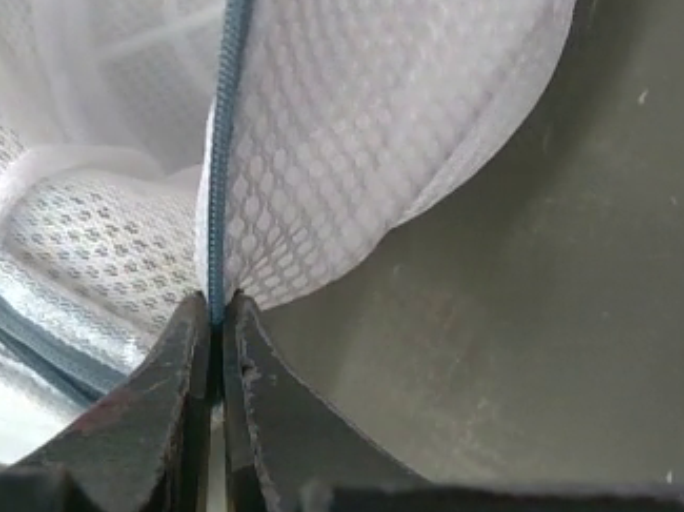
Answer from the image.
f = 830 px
Find the distance between the surface at (573, 47) and the camera.
About 8.4 in.
I need to know: is the surface at (93, 159) nearer the camera than the surface at (102, 116) is? Return a boolean.
True
Depth check: which is nearer the camera, the surface at (32, 365) or the surface at (108, 424)?
The surface at (108, 424).
What is the true 3D distance from the surface at (32, 365) to the surface at (93, 159)?
About 1.7 in.
